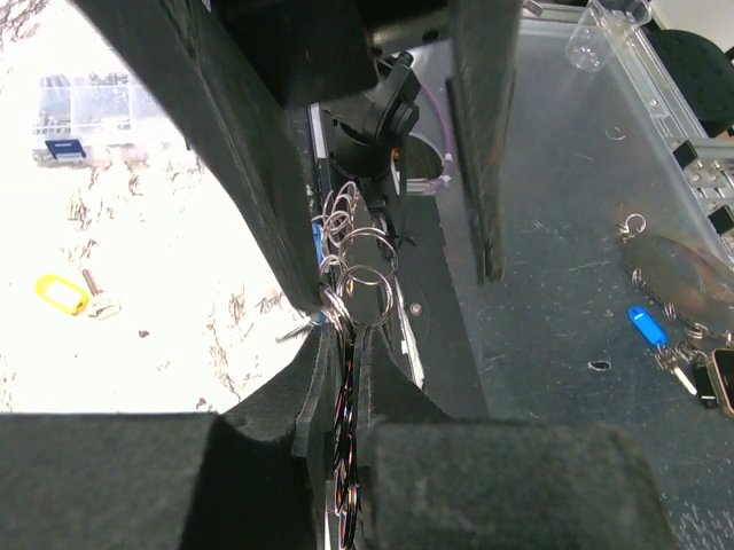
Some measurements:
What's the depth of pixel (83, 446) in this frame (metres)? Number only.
0.032
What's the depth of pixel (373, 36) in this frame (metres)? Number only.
0.148
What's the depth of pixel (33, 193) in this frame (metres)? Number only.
0.421
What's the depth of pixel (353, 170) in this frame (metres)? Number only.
0.475
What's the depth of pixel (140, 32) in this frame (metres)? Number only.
0.102
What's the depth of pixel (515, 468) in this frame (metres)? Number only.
0.031
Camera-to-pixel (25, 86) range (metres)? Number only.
0.452
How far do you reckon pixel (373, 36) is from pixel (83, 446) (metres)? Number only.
0.150
